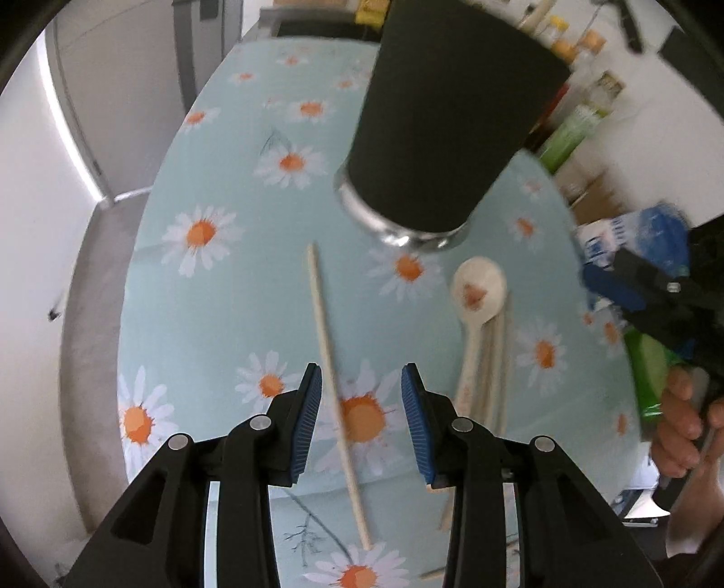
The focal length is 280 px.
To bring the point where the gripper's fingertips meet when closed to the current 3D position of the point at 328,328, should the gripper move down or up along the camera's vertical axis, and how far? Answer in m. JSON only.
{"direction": "up", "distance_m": 0.020}

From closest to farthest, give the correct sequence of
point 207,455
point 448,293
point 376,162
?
point 207,455
point 376,162
point 448,293

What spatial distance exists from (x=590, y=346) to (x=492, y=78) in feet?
0.82

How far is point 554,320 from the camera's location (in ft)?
0.68

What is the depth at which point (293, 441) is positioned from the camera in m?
0.07

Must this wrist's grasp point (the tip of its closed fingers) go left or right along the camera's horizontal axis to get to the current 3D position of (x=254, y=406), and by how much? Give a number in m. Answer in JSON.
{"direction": "left", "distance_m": 0.059}

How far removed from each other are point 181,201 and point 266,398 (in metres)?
0.16

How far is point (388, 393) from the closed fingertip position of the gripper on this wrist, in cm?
3.2

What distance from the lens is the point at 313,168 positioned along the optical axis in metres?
0.21

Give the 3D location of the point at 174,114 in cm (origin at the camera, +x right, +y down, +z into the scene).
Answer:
(-83.2, -82.9, 80.5)

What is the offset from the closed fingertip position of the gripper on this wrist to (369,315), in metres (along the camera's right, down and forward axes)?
(0.004, -0.027, 0.040)

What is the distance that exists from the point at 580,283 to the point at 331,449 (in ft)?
0.95

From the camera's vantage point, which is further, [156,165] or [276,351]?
[156,165]

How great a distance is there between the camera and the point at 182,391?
127 mm

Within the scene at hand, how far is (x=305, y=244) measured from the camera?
181mm

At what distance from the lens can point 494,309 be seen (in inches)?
7.25

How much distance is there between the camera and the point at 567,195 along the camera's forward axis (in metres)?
0.28

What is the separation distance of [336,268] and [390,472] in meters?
0.13

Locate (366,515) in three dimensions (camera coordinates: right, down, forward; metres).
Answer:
(0.002, 0.117, 0.121)

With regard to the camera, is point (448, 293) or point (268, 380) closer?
point (268, 380)

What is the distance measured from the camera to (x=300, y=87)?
277 millimetres

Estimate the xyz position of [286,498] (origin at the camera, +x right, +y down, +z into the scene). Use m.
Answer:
(-0.041, 0.104, 0.117)

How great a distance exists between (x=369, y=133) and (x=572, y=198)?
0.31 m

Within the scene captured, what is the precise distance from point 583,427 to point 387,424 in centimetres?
18.6

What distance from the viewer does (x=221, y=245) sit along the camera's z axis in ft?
0.55

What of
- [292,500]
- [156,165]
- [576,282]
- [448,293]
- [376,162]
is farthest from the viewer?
[156,165]

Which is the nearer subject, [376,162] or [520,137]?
[520,137]
